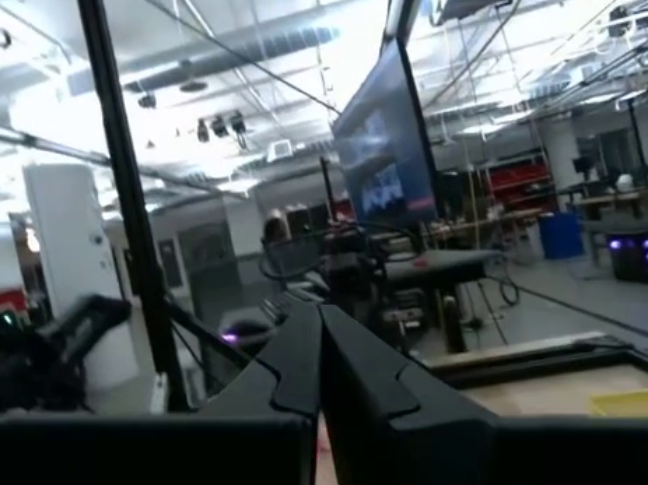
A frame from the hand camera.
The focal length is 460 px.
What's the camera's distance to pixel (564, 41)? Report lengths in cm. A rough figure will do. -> 505 cm.
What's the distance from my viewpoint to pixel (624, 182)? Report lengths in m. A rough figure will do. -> 5.23 m.
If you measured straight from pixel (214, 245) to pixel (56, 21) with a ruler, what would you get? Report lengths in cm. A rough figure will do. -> 259 cm.
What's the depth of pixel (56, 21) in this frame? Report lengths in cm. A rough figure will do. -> 311 cm.
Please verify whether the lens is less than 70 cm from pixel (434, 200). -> No.
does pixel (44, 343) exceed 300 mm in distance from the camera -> Yes.
